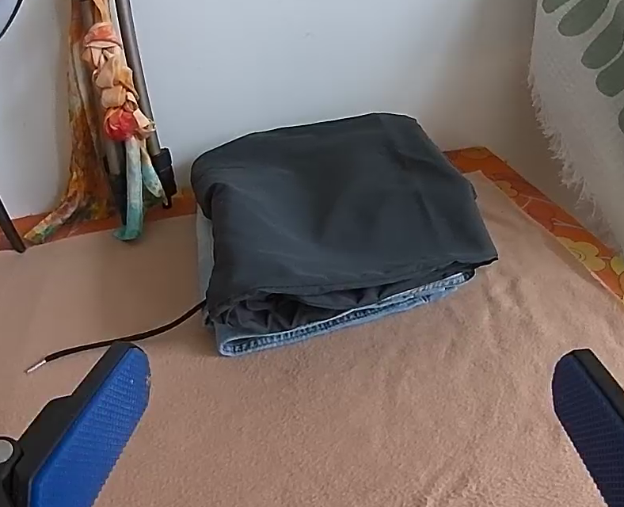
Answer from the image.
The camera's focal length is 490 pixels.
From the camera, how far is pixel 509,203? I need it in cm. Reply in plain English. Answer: It's 54.7 centimeters away.
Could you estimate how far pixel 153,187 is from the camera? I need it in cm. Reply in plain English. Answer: Close to 53.5 centimeters.
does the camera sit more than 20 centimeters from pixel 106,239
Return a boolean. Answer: true
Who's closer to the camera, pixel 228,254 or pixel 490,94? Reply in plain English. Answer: Pixel 228,254 is closer.
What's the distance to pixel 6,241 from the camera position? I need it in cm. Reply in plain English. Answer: It's 54.9 centimeters away.
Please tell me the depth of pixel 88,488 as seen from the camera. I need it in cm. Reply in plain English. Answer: 8.2 centimeters.
